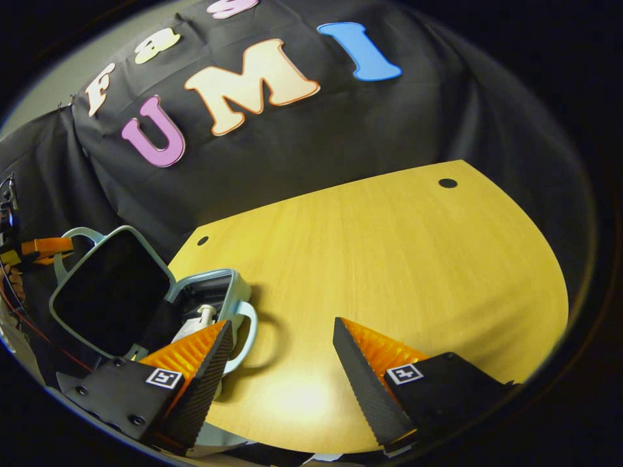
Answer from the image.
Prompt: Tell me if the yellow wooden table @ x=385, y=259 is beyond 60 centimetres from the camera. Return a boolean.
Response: False

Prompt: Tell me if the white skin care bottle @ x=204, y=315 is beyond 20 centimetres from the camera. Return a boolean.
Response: True

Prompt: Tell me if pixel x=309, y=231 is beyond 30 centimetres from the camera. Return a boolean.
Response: True

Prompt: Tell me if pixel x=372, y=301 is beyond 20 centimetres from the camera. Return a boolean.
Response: True

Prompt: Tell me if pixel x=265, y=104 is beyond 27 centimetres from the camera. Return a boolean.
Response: True

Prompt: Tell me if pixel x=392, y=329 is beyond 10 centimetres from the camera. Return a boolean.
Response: True

